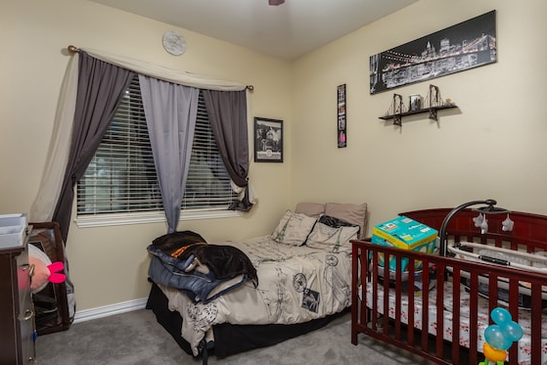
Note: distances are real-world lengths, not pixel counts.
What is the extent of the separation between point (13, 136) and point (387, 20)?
330 cm

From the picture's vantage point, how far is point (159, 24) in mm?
3026

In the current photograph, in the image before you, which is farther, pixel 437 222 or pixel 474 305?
pixel 437 222

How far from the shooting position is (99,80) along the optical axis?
2654 mm

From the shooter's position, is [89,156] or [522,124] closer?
[522,124]

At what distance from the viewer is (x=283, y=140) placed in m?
3.94

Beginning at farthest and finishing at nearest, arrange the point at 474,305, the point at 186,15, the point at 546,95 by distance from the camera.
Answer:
the point at 186,15 → the point at 546,95 → the point at 474,305

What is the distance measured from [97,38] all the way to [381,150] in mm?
2733

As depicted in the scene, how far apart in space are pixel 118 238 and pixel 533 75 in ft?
11.2

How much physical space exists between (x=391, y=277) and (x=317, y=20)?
93.0 inches

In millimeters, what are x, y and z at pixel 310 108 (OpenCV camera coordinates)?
(442, -887, 3746)

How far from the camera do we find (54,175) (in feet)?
8.06

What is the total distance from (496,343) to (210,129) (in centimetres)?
296

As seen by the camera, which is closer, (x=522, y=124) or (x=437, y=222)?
(x=522, y=124)

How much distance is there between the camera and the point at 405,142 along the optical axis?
2.79 metres

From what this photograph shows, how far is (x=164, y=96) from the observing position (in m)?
2.99

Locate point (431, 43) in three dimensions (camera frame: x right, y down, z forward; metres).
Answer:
(1.29, -1.14, 2.59)

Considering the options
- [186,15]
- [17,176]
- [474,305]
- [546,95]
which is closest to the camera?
[474,305]

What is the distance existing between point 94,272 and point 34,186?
2.81ft

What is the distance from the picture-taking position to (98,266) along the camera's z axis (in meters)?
2.73

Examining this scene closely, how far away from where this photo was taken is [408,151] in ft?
9.08

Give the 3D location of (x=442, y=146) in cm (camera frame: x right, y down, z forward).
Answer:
(137, -29, 254)

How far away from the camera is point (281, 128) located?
3902 mm
